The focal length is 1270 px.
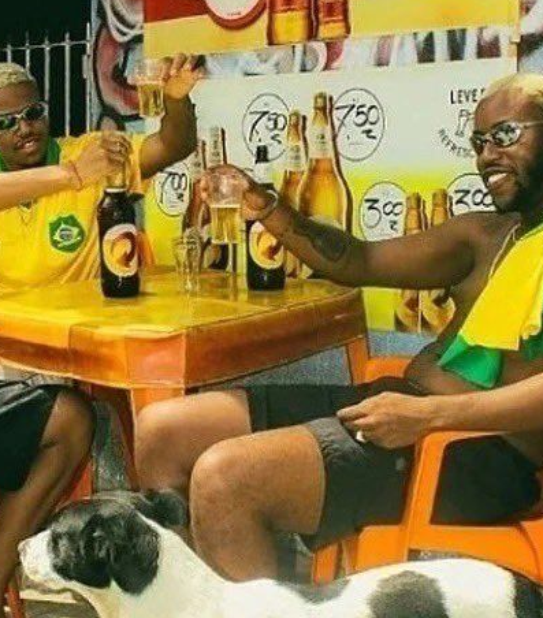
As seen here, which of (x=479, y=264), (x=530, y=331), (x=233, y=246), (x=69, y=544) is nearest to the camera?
(x=69, y=544)

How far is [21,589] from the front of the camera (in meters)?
4.07

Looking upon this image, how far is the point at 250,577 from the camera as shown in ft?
9.01

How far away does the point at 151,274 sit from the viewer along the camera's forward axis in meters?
4.19

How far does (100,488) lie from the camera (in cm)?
497

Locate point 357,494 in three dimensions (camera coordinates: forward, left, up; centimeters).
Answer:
(282, -19, -41)

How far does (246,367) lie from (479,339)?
0.61 meters

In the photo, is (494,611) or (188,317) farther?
(188,317)

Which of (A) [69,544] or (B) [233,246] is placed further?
(B) [233,246]

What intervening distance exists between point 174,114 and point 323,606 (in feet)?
7.16

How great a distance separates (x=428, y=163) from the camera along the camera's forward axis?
387 cm

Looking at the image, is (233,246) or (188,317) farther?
(233,246)

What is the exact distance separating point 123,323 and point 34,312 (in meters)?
0.34

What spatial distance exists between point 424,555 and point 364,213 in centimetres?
108

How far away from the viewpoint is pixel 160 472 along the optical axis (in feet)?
10.1

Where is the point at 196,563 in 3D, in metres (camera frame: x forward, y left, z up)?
(2.27, 0.13, -0.45)

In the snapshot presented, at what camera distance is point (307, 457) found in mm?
2820

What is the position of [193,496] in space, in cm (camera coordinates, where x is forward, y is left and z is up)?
(282, 17, -42)

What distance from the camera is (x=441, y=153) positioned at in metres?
3.83

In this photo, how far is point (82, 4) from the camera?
34.1 ft

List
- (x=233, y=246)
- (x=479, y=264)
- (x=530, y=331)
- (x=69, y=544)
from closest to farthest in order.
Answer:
(x=69, y=544), (x=530, y=331), (x=479, y=264), (x=233, y=246)

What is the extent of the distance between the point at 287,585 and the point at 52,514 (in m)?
1.29

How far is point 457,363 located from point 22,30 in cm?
707
